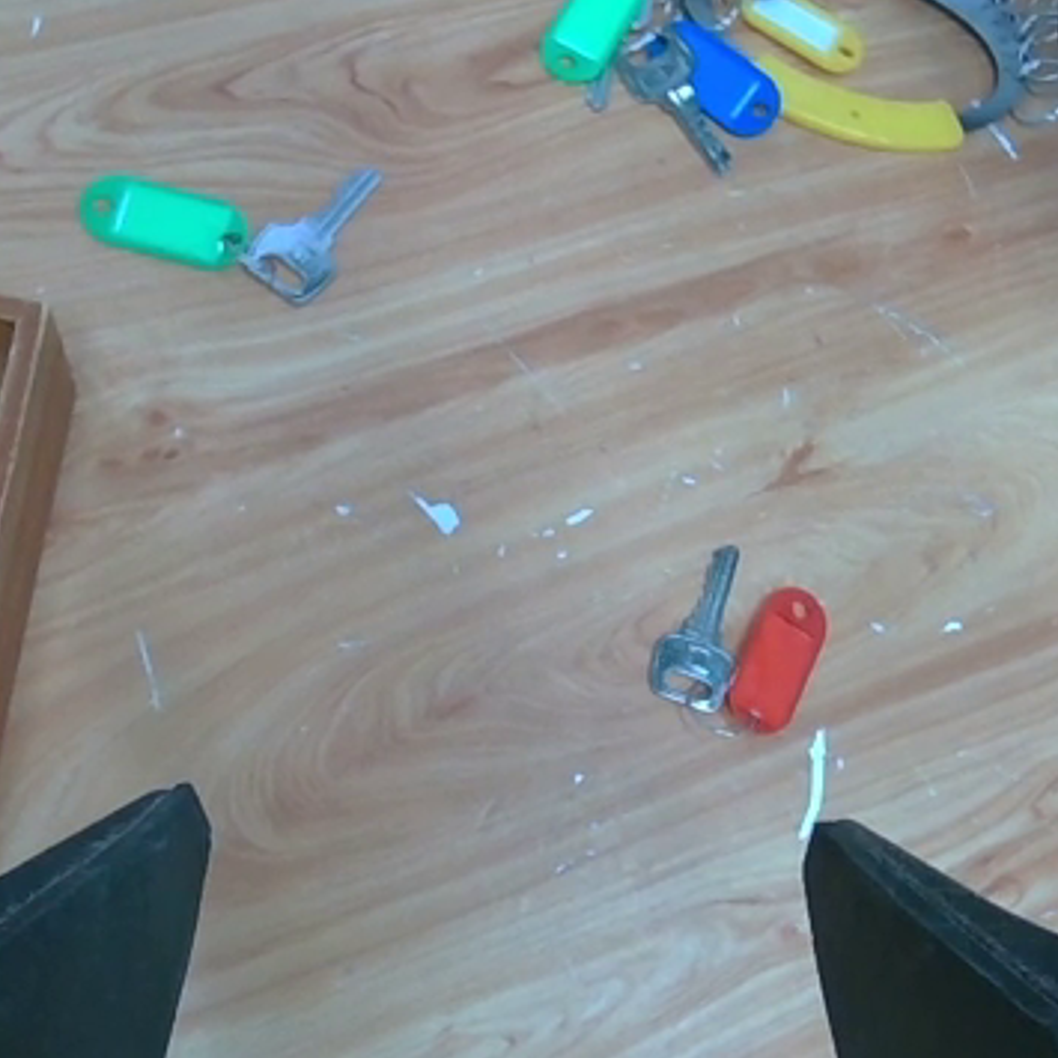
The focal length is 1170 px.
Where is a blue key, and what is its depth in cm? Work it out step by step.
Location: (740, 96)
Endpoints: (677, 35), (770, 128)
Apparent size = sqrt((770 - 677)^2 + (128 - 35)^2) = 132 px
True size ≈ 4.3 cm
Depth = focal length * true size / apparent size = 1170 * 4.3 / 132 = 38.1 cm
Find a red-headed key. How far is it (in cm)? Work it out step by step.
Location: (788, 639)
Endpoints: (743, 644), (808, 673)
Apparent size = sqrt((808 - 743)^2 + (673 - 644)^2) = 71 px
True size ≈ 2.2 cm
Depth = focal length * true size / apparent size = 1170 * 2.2 / 71 = 36.3 cm
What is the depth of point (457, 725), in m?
0.33
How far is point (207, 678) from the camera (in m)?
0.32
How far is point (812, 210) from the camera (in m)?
0.39
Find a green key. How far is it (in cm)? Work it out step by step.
Location: (183, 227)
Endpoints: (81, 201), (245, 242)
Apparent size = sqrt((245 - 81)^2 + (242 - 201)^2) = 169 px
True size ≈ 4.8 cm
Depth = focal length * true size / apparent size = 1170 * 4.8 / 169 = 33.2 cm
